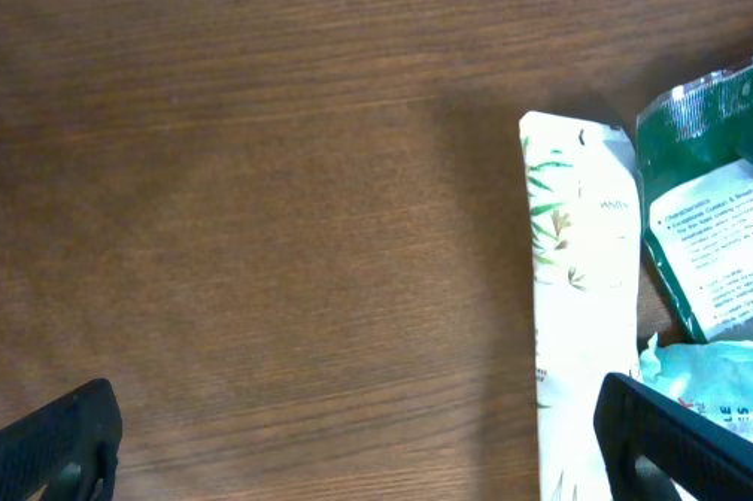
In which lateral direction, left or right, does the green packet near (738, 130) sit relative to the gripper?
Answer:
Going by the photo, right.
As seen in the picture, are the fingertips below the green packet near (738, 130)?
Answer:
Yes.
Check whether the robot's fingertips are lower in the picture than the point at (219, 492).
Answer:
No.
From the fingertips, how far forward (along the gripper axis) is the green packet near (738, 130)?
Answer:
About 5.9 in along the axis.
